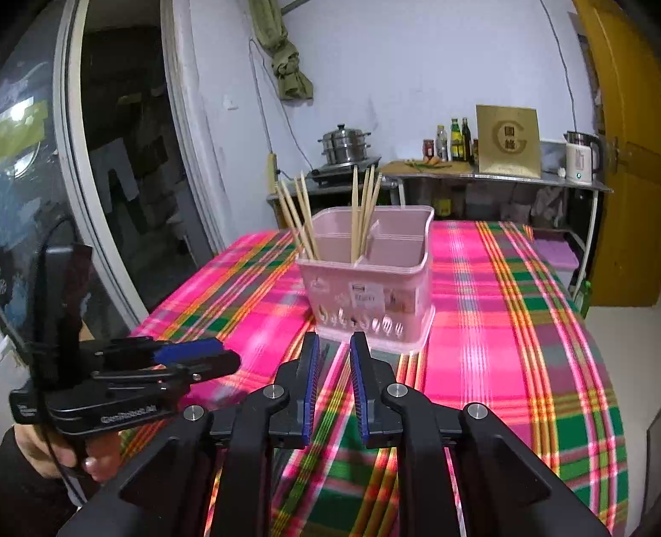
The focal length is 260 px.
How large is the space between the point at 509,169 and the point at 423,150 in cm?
61.5

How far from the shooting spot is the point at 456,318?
307 millimetres

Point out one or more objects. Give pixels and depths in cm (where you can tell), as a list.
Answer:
- metal counter [504, 176]: 89.6 cm
- steamer pot [344, 144]: 127.5 cm
- gold box [509, 140]: 80.7 cm
- kettle [580, 157]

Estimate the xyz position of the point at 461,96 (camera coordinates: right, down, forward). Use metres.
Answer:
(0.742, -0.986, 1.112)

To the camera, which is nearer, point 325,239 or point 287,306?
point 325,239

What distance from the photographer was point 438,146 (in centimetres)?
131.5

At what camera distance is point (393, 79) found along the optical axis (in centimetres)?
122.6

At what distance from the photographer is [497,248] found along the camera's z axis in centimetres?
43.5

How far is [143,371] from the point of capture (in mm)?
119

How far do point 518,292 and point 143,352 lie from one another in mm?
454

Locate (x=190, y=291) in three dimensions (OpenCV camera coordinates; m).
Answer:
(-0.316, 0.049, 0.531)

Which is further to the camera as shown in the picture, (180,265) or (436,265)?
(180,265)

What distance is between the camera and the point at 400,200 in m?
1.17

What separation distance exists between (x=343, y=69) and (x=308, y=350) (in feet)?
5.78

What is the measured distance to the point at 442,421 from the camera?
0.214 ft

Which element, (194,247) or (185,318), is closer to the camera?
(185,318)

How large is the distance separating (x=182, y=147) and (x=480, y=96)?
65.37 inches

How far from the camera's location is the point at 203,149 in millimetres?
1080
